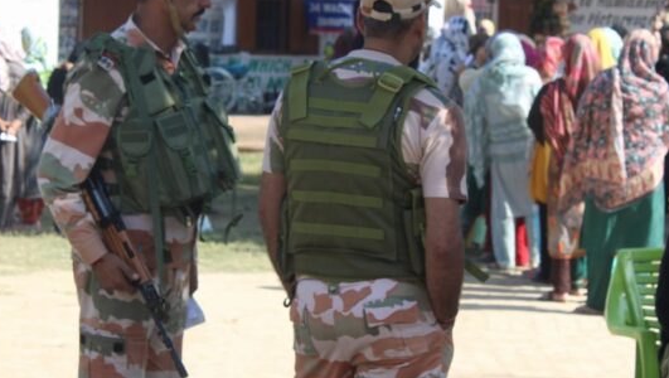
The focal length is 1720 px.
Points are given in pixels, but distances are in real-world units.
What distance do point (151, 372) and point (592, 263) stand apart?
19.4 feet

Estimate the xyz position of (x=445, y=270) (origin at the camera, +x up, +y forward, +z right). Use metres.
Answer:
(-0.22, 4.60, 0.30)

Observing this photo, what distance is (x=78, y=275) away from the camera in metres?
5.25

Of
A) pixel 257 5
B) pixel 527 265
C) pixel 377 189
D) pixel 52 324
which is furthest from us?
pixel 257 5

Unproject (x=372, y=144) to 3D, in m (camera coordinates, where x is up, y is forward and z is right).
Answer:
(0.12, 4.64, 0.10)

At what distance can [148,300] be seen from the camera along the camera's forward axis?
510 centimetres

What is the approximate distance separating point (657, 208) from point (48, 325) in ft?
12.5

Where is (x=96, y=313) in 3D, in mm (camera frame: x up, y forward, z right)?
(-374, 5186, -717)

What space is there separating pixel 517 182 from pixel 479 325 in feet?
7.40

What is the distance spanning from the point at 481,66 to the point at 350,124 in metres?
9.09

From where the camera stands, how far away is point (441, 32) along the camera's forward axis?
1532cm

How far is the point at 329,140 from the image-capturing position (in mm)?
4698

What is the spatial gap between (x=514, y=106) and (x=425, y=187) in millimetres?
7966

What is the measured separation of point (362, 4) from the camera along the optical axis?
15.8 ft

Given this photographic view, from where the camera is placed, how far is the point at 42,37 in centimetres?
2196

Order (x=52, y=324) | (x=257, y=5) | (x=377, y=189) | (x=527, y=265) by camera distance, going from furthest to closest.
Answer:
(x=257, y=5) → (x=527, y=265) → (x=52, y=324) → (x=377, y=189)

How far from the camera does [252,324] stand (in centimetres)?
1044

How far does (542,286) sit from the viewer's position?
40.4 ft

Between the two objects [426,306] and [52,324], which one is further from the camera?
[52,324]

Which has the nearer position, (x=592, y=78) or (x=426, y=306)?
(x=426, y=306)

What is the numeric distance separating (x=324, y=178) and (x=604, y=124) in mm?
6163

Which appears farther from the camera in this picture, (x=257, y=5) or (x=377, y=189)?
(x=257, y=5)

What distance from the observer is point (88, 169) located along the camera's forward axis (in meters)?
5.10
